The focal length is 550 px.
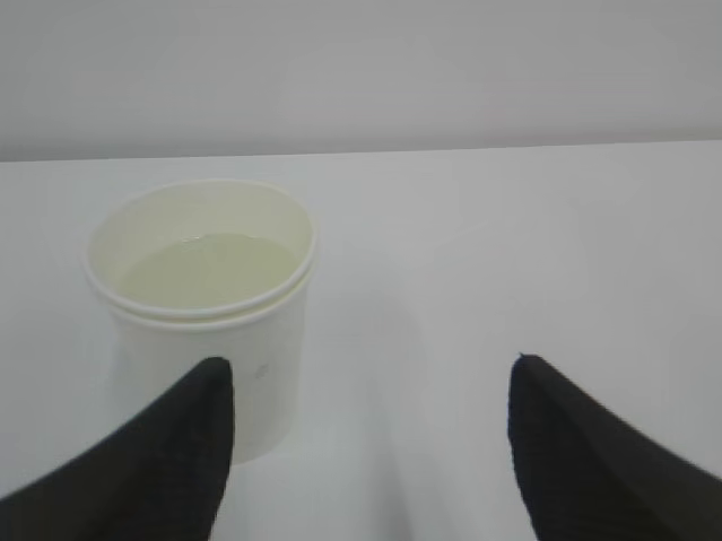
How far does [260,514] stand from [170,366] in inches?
2.66

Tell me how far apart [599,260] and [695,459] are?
0.429 feet

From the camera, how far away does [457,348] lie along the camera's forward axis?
0.875ft

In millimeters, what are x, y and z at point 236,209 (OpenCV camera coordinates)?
(-47, -23, 209)

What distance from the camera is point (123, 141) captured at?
1.359ft

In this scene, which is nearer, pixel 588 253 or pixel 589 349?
pixel 589 349

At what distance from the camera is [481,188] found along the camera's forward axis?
39.0cm

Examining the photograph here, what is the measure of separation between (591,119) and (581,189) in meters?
0.10

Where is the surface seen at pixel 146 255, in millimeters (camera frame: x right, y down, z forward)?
(-75, -5, 196)

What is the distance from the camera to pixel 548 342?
0.27 m

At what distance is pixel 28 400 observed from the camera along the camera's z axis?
0.766ft

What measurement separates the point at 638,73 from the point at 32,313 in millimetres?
448

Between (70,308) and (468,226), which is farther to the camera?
(468,226)

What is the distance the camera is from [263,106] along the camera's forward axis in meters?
0.41

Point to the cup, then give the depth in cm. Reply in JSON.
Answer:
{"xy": [205, 326], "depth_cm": 15.7}

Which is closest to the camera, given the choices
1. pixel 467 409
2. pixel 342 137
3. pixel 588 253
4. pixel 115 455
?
pixel 115 455

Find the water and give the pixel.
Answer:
(209, 271)

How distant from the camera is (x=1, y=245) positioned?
31.6 centimetres

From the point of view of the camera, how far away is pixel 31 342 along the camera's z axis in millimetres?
259
